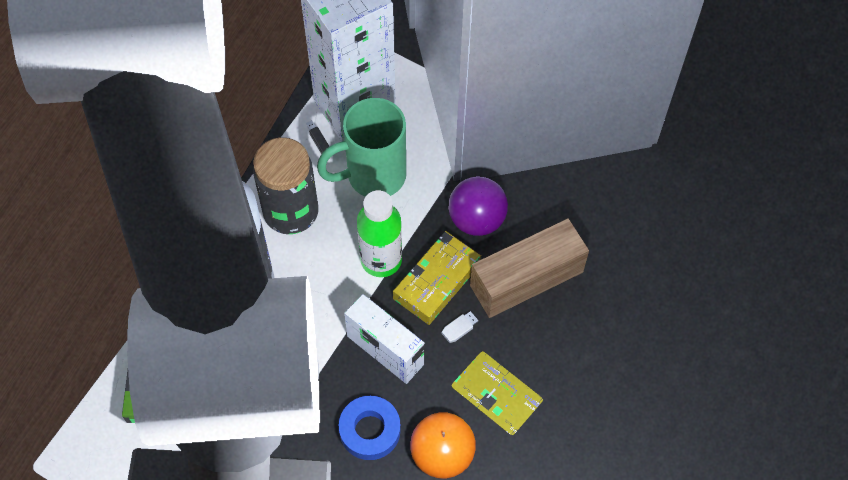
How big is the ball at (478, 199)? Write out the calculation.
Real size ≈ 6.4 cm
Opposite edges: (478, 177), (478, 235)
Apparent size = 235 − 177 = 58 px
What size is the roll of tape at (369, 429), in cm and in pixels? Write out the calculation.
Real size ≈ 6.7 cm
Opposite edges: (369, 396), (369, 459)
Apparent size = 459 − 396 = 63 px
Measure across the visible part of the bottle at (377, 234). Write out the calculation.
Real size ≈ 4.6 cm
Opposite edges: (358, 234), (401, 234)
Apparent size = 401 − 358 = 43 px
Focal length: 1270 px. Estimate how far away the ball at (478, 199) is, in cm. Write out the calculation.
Distance = focal length × real size / apparent size = 1270 × 6.4 / 58 = 140.1 cm
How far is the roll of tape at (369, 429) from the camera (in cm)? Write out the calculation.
Distance = focal length × real size / apparent size = 1270 × 6.7 / 63 = 135.1 cm
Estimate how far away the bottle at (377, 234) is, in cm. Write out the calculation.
Distance = focal length × real size / apparent size = 1270 × 4.6 / 43 = 135.9 cm
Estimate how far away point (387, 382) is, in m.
1.37
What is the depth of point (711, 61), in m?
1.56
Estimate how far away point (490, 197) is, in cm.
139.7
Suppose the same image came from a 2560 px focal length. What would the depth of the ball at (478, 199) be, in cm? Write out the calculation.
Distance = focal length × real size / apparent size = 2560 × 6.4 / 58 = 282.5 cm
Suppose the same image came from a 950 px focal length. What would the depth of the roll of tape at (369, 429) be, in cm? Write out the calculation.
Distance = focal length × real size / apparent size = 950 × 6.7 / 63 = 101.0 cm
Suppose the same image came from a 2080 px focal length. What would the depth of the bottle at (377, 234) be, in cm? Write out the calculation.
Distance = focal length × real size / apparent size = 2080 × 4.6 / 43 = 222.5 cm
